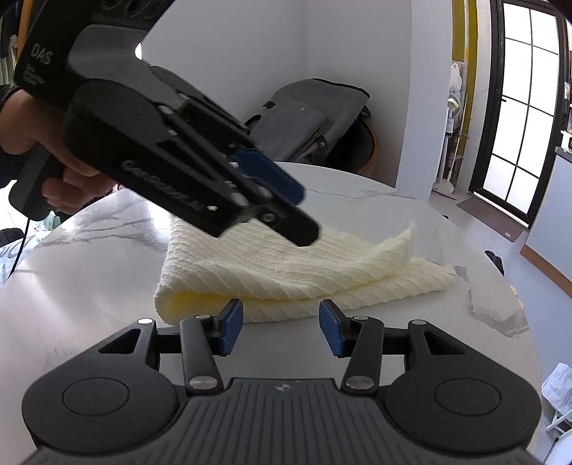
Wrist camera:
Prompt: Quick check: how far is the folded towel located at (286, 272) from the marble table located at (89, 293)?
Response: Approx. 18.1 cm

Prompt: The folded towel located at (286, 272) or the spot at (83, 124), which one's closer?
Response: The spot at (83, 124)

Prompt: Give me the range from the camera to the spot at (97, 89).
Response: Approx. 7.0 cm

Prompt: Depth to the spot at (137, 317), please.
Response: Approx. 17.6 cm

